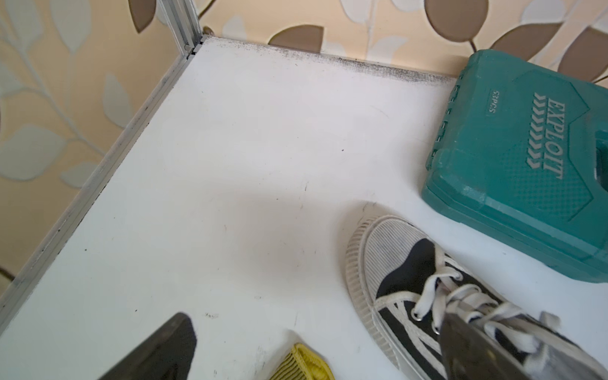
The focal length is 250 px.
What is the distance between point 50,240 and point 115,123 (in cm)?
15.3

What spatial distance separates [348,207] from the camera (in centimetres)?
27.7

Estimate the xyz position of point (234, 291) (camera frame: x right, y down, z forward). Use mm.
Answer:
(-64, 89, 239)

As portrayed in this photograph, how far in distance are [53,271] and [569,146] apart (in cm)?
53.2

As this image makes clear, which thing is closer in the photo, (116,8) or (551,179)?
(551,179)

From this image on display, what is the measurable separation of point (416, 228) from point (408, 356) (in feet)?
0.318

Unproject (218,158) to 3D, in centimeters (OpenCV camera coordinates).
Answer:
(-10.4, -3.7, 31.1)

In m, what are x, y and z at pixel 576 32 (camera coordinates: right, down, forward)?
(0.377, -0.204, 0.322)

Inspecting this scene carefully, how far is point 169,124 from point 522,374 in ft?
1.264

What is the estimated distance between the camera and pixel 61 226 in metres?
0.302

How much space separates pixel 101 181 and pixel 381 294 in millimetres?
353

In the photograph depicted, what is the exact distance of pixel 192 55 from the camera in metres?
0.420

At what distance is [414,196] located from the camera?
28.4 cm

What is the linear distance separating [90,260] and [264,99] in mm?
262

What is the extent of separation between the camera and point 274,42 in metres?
0.434

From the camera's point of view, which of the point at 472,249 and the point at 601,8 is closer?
the point at 472,249

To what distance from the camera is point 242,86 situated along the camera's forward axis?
37.5 centimetres

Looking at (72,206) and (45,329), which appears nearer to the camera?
(45,329)

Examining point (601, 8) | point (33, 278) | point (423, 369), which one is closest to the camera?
point (423, 369)

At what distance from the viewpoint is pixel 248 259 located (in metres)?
0.252

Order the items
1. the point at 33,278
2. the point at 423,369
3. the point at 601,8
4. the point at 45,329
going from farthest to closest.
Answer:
the point at 601,8 > the point at 33,278 > the point at 45,329 > the point at 423,369

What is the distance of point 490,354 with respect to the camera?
0.069 meters

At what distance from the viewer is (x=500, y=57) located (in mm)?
316
